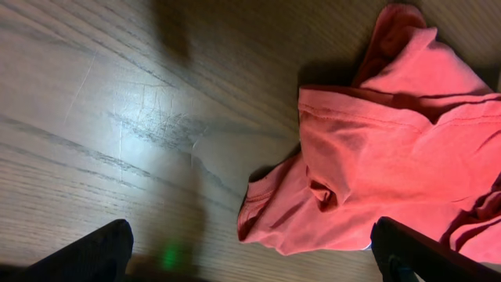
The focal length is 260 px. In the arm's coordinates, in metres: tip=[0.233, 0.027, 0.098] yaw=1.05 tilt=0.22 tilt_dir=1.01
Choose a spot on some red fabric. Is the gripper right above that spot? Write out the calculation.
Red fabric: at (397, 160)
Spot straight below the gripper: (218, 121)
Gap right in the image ≈ 0.157 m
Gap up in the image ≈ -0.045 m
Image right, in the arm's axes = (cos(yaw), sin(yaw)) = (cos(1.05), sin(1.05)) = (0.498, 0.867)
Image up, in the arm's axes = (-sin(yaw), cos(yaw)) = (-0.867, 0.498)
Move = gap right × image right + gap up × image up = 0.157 × (0.498, 0.867) + (-0.045) × (-0.867, 0.498) = (0.117, 0.114) m
Target = tip + move = (0.233, 0.027) + (0.117, 0.114) = (0.350, 0.141) m
Length of the move = √(0.117² + 0.114²) = 0.163 m
Lined up (within 0.02 m)? 0.163 ≥ 0.02, so no
